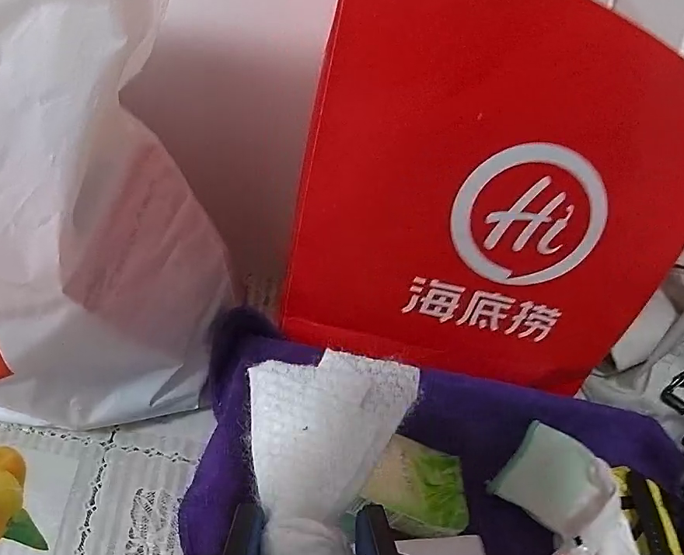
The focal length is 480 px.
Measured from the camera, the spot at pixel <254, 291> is 288 millimeters away.
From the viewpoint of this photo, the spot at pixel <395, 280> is 259 millimeters away.
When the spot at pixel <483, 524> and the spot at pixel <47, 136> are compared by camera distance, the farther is the spot at pixel <483, 524>.
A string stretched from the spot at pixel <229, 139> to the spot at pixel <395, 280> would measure 152 millimeters.
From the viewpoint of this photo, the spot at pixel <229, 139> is 313 millimeters away.
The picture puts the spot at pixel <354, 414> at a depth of 133 millimeters.
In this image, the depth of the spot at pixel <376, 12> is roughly 174 millimeters.
